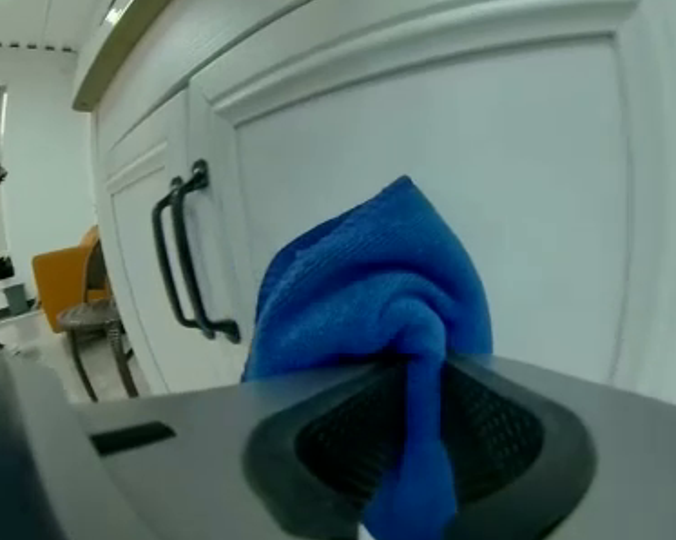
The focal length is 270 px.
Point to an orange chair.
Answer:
(64,274)

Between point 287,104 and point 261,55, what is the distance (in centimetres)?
3.5

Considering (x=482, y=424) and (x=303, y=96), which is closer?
(x=482, y=424)

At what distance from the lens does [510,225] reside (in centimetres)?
8.5

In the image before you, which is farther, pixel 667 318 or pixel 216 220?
pixel 216 220

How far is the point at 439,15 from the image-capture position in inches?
2.71

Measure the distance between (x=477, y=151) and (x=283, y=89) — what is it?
0.099 m

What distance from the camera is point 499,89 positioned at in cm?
7.0

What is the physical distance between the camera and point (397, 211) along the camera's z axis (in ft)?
0.330

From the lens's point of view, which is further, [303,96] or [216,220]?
[216,220]

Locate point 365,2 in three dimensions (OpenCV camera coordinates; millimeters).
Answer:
(3, -110, 82)

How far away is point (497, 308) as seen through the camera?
9.9 centimetres

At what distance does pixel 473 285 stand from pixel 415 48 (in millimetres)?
98

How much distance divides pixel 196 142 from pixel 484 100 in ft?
0.586

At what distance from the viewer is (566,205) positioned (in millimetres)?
71

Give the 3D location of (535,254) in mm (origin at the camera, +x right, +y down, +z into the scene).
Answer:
(72, -3, 83)

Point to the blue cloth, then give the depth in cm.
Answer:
(361,294), 10.4 cm

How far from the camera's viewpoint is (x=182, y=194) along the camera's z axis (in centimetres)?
16.8

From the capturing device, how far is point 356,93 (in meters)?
0.101
